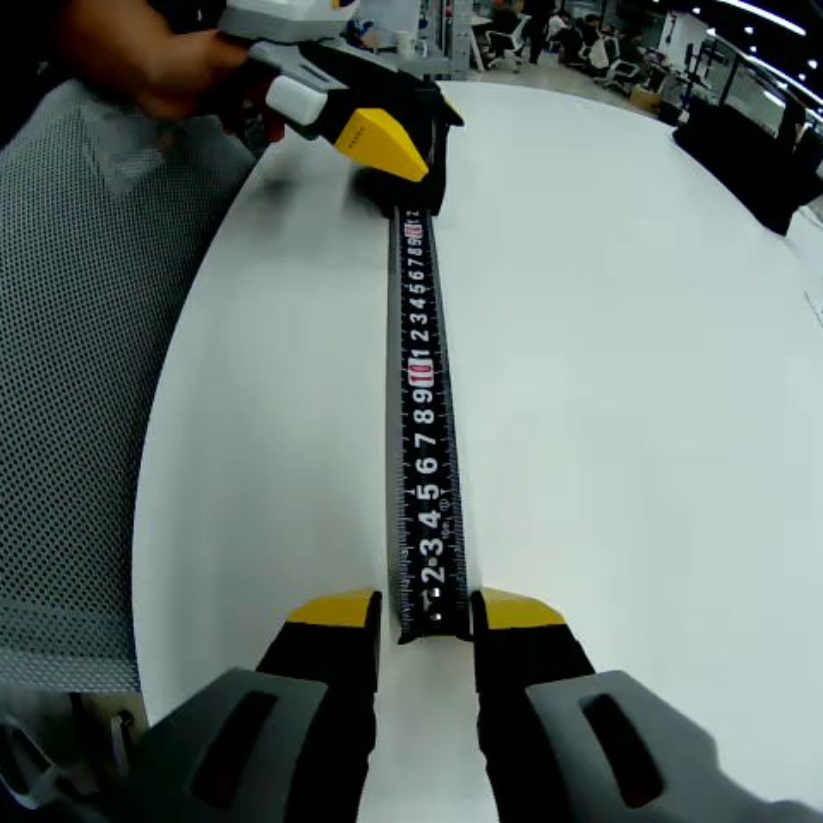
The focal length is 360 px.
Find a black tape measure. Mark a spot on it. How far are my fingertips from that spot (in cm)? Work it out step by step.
Where the fingertips would meet: at (425, 586), depth ≈ 12.5 cm
Black tape measure: at (429, 549), depth ≈ 12.2 cm
Ahead = object depth − fingertip depth = 12.2 − 12.5 = -0.3 cm
Right of the fingertips ≈ 0.1 cm
Down from the fingertips ≈ -1.7 cm
Distance = √(ahead² + right² + down²) = √((-0.3)² + 0.1² + (-1.7)²) = 1.7 cm
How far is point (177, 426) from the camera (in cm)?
15.6
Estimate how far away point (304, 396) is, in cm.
15.9
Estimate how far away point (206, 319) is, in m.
0.183
